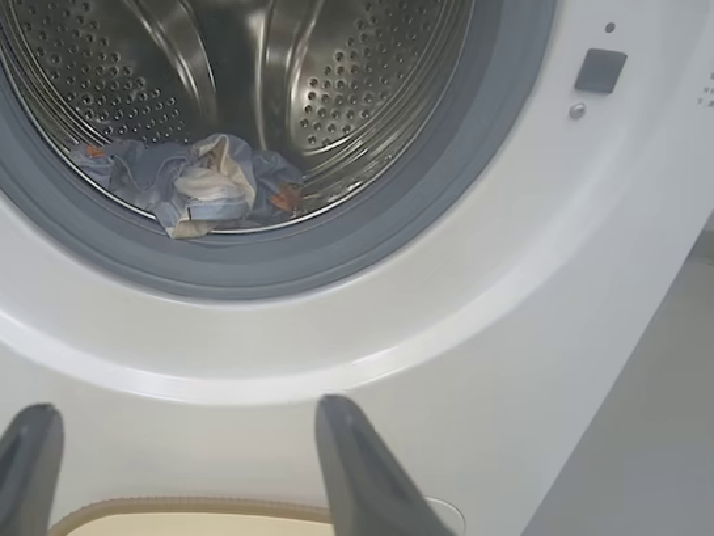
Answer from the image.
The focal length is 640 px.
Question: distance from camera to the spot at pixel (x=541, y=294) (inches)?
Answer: 16.8 inches

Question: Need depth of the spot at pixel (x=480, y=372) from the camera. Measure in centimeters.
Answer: 45.2 centimeters

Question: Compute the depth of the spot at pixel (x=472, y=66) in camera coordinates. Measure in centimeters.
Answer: 37.2 centimeters

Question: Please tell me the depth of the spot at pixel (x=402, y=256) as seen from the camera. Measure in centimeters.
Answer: 41.8 centimeters

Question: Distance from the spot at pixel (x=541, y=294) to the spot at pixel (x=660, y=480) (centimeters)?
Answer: 46.7 centimeters

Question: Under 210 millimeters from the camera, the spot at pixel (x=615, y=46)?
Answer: No

